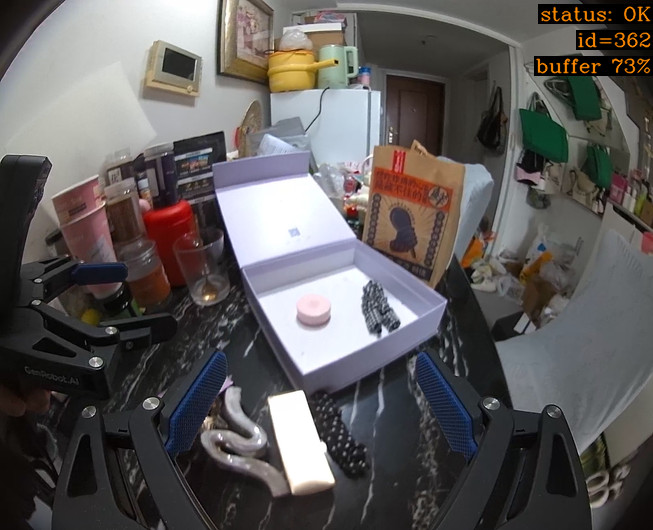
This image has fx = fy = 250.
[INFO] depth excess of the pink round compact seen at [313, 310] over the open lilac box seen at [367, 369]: 0.07 meters.
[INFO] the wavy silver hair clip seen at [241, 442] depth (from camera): 0.18 meters.
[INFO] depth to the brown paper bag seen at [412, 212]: 0.38 meters.
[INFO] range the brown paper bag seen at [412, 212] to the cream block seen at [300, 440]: 0.36 meters.
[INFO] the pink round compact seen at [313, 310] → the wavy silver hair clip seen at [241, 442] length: 0.21 meters.
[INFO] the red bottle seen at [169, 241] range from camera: 0.38 meters.
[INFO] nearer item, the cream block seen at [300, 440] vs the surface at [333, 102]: The cream block seen at [300, 440].
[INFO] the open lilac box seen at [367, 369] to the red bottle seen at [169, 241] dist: 0.38 meters.
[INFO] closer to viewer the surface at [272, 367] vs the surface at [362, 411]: The surface at [362, 411].
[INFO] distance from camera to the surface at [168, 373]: 0.28 meters.
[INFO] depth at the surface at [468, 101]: 2.03 meters.
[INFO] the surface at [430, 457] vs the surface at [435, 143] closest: The surface at [430, 457].
